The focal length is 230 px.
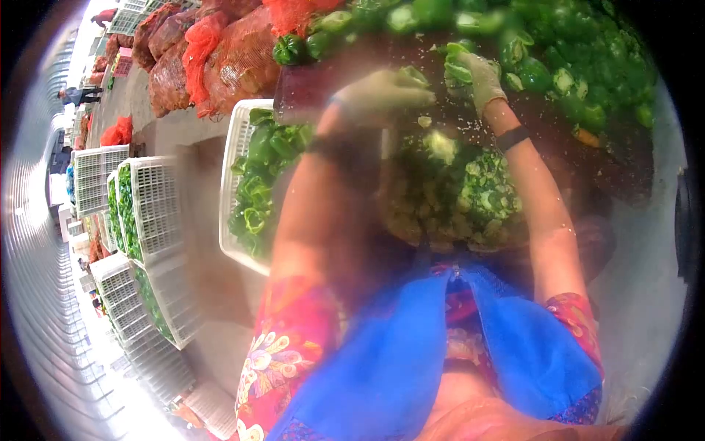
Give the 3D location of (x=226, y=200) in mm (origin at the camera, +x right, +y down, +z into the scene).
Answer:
(-403, -80, 666)

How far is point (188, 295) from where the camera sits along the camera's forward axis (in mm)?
951

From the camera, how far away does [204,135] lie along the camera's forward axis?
2.982 ft

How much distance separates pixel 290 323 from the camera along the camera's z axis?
206mm

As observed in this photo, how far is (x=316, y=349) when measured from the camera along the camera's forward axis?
189 millimetres

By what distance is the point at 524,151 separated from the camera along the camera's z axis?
24.0 centimetres

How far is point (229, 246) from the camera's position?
2.353ft

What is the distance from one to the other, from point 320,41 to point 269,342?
1.707ft

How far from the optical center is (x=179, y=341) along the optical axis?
784 millimetres

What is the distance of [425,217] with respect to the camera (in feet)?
1.85

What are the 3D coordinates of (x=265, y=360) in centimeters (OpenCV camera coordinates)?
(-7.7, 12.3, 17.0)

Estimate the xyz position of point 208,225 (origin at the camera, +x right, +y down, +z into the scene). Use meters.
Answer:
(-0.786, 0.000, 1.091)

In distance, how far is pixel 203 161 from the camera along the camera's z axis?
958 millimetres
